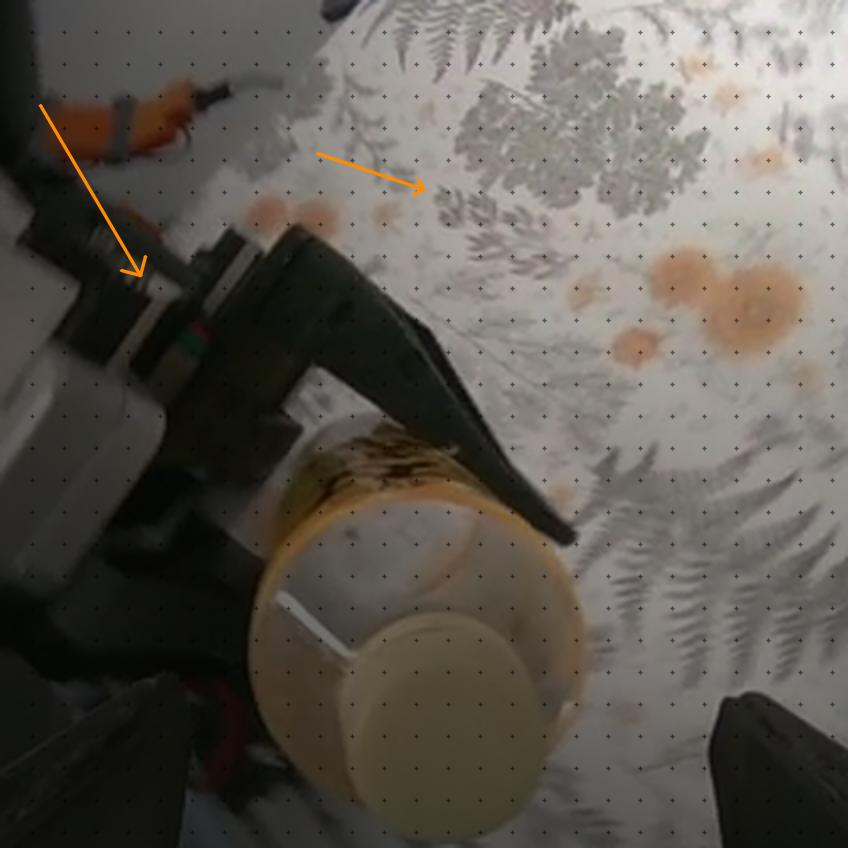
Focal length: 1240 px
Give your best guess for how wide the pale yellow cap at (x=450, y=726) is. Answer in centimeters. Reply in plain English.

Roughly 3.0 cm.

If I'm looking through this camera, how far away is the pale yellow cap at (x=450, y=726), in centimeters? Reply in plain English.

I'd say 18.0 cm.

